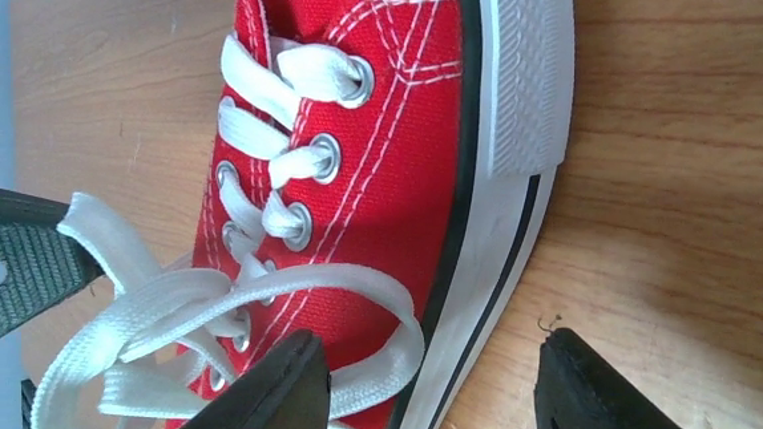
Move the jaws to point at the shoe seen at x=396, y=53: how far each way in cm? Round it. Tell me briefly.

1 centimetre left and 5 centimetres up to line up with the shoe seen at x=396, y=53.

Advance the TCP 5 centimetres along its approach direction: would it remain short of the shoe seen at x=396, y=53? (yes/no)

no

